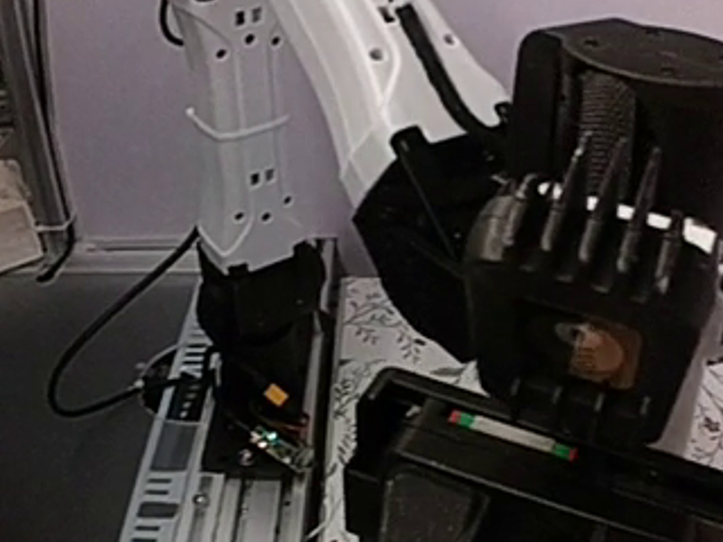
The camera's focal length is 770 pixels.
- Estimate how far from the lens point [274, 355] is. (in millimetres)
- Around 568 mm
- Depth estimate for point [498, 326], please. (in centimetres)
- Around 11.7 cm
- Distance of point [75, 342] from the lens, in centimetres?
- Around 65.9 cm
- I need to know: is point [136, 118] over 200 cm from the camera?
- No
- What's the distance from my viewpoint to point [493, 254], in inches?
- Around 4.1 in
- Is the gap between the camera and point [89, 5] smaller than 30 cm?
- No
